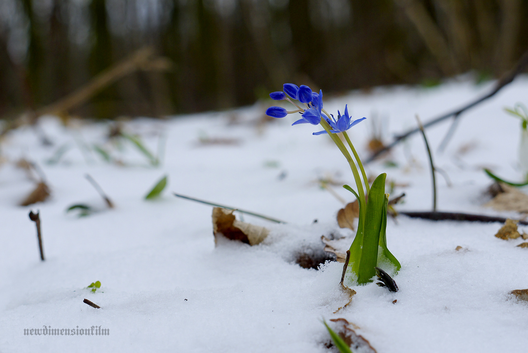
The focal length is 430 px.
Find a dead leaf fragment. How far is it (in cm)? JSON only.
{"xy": [236, 227], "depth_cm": 32.5}
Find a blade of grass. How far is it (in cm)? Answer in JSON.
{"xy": [229, 208], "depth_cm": 32.1}
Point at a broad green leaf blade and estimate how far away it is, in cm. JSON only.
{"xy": [372, 230], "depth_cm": 24.4}
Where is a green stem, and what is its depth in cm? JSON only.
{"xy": [358, 161], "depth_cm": 24.7}
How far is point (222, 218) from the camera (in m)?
0.318
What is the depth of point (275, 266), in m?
0.295
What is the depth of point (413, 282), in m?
0.257
